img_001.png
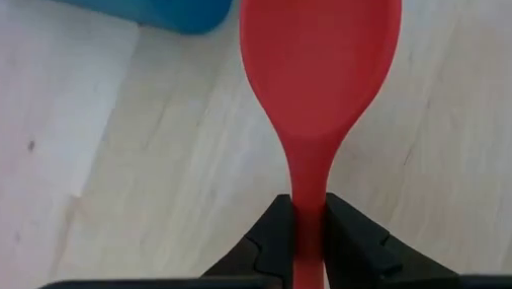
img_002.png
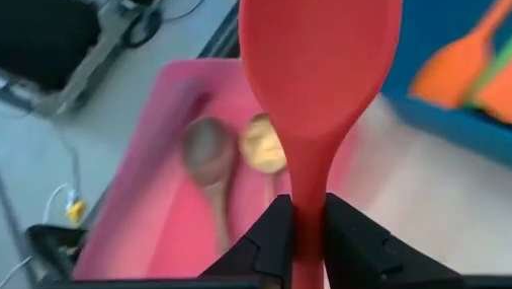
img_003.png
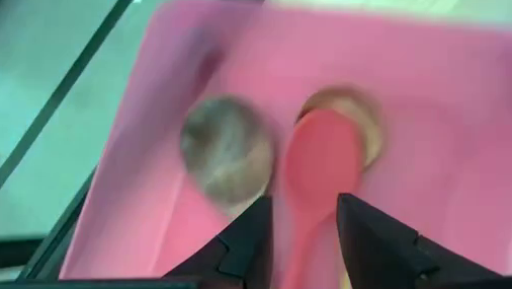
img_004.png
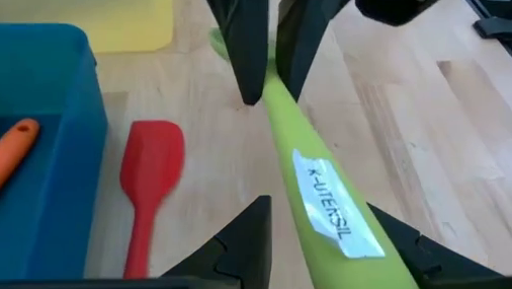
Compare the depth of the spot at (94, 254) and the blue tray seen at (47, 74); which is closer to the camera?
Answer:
Pretty sure it's the spot at (94, 254).
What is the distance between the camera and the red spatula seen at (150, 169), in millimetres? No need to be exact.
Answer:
The camera is 219 millimetres from the red spatula seen at (150, 169).
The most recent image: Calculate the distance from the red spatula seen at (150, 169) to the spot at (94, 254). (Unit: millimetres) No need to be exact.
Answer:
Around 59 millimetres.
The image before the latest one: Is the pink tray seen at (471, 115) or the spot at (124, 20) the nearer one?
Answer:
Looks like the pink tray seen at (471, 115).
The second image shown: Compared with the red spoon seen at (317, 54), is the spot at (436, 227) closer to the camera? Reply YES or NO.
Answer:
NO.
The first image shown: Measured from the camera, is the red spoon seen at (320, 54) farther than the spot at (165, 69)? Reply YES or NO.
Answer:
NO.
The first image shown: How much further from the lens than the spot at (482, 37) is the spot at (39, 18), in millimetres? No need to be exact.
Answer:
Just about 49 millimetres.
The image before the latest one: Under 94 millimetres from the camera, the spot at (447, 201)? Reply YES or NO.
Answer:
NO.
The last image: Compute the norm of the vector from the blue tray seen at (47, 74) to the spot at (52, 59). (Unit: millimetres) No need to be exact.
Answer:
That's roughly 13 millimetres.
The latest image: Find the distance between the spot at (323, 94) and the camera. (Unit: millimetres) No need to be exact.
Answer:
It's roughly 275 millimetres from the lens.
